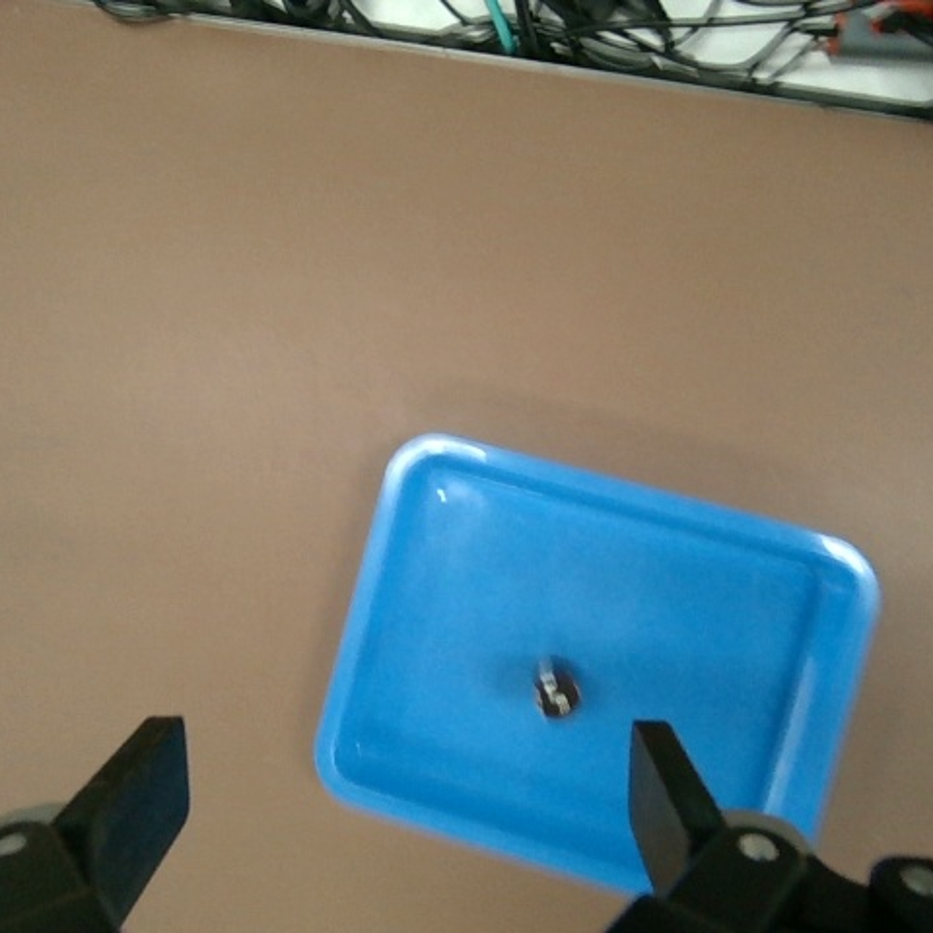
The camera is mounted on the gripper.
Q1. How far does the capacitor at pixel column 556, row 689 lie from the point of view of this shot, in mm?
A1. 496 millimeters

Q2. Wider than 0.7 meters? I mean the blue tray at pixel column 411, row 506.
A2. No

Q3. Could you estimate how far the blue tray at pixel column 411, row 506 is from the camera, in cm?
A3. 53.3 centimeters

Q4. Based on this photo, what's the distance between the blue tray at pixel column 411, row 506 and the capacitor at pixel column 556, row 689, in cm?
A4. 15.9 centimeters

